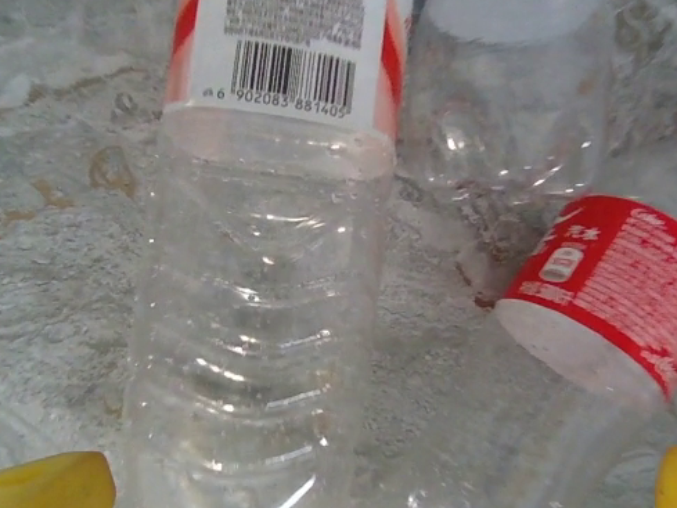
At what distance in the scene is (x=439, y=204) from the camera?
20.4 centimetres

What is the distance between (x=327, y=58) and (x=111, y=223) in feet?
0.30

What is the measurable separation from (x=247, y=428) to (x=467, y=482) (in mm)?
87

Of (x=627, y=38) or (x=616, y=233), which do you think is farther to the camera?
(x=627, y=38)

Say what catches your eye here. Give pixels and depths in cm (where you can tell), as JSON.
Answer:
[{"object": "red-label bottle", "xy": [616, 305], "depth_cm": 15.4}, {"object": "clear barcode bottle", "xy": [256, 359]}, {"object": "blue-band bottle", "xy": [512, 82]}]

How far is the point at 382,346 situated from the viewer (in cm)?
19.6

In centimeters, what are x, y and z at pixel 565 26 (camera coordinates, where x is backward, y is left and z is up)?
(-17.6, -7.5, 7.5)

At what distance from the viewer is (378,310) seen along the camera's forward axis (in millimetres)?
196

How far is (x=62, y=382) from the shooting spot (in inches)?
6.71

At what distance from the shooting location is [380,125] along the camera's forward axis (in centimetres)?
14.2

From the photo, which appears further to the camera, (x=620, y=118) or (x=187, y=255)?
(x=620, y=118)

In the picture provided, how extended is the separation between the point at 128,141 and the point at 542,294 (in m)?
0.14

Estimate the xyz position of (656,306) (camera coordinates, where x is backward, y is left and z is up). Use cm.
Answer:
(-15.3, -9.4, -1.5)

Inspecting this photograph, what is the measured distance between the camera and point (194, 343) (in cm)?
18.0

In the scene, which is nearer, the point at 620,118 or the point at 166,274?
the point at 166,274

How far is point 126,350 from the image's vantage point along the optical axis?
0.575ft

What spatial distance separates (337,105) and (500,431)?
0.13 metres

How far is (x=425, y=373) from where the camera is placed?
0.653 ft
